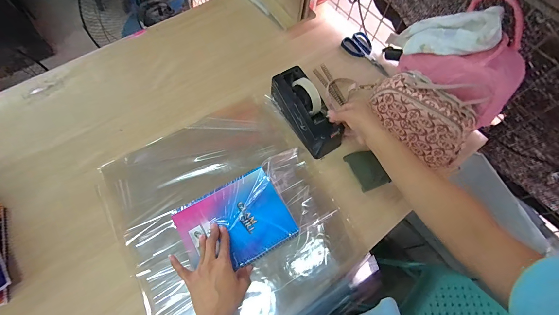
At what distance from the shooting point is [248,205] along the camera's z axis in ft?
1.761

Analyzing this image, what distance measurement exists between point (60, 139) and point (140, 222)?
0.964ft

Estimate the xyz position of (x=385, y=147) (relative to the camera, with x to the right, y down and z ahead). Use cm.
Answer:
(17.9, -1.7, 46.0)

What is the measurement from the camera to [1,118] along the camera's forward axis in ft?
2.152

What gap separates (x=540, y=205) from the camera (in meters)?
0.761

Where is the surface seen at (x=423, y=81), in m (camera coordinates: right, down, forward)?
(0.300, -0.159, 0.566)

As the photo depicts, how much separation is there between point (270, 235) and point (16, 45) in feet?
7.613

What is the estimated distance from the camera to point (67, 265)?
1.793 ft

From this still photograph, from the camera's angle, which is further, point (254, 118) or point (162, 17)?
point (162, 17)

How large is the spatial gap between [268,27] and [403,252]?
4.018 ft

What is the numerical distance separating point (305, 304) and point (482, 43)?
2.107 feet

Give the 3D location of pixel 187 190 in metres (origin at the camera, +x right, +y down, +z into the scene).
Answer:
(-0.211, 0.075, 0.620)

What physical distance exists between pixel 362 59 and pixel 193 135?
20.87 inches

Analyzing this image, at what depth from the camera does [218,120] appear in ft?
2.264

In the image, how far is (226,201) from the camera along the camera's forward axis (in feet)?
1.752

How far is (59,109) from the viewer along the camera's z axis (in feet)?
2.198

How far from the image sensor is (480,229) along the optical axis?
35.0 cm

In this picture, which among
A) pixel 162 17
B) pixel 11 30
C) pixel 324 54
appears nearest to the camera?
pixel 324 54

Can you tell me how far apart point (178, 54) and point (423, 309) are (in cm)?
103.0

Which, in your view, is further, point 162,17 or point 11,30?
point 11,30

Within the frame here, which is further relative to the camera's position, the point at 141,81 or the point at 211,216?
the point at 141,81

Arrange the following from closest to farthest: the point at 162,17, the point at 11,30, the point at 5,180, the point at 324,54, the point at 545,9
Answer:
the point at 545,9, the point at 5,180, the point at 324,54, the point at 162,17, the point at 11,30

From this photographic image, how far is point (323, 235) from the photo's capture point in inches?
23.73
